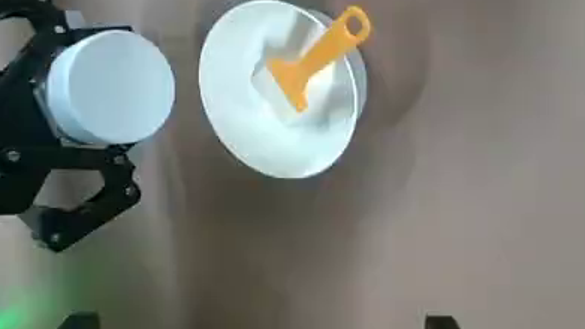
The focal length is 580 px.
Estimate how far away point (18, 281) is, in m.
0.687
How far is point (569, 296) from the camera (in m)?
0.367
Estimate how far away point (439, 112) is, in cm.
37.4
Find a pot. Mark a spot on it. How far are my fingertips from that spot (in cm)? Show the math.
Where the fingertips would meet: pixel (266, 323), depth: about 15.6 cm
Pot: pixel (112, 87), depth: about 26.8 cm
Ahead = object depth - fingertip depth = 26.8 - 15.6 = 11.2 cm
Right of the fingertips: about -7.7 cm
Down from the fingertips: about -7.0 cm
Total distance = sqrt(ahead^2 + right^2 + down^2) = sqrt(11.2^2 + (-7.7)^2 + (-7.0)^2) = 15.3 cm
